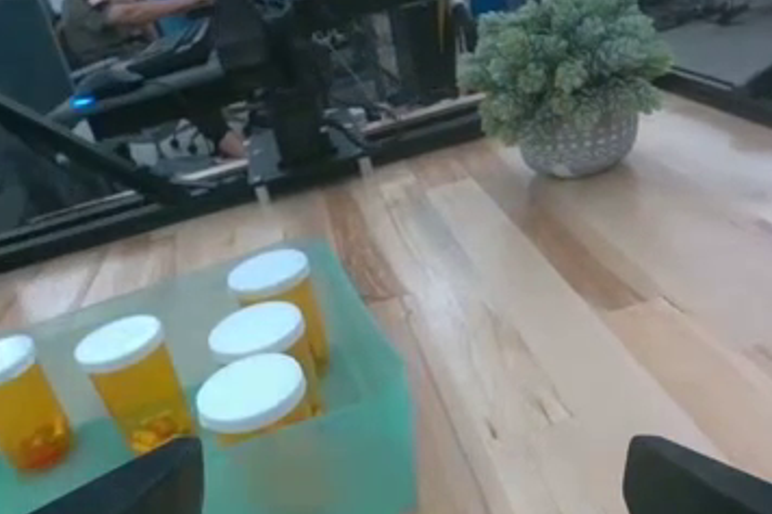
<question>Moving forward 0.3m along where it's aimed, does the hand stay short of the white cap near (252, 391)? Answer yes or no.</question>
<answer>No.</answer>
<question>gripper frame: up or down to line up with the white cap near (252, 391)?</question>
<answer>Down.</answer>
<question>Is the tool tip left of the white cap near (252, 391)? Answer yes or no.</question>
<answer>No.</answer>
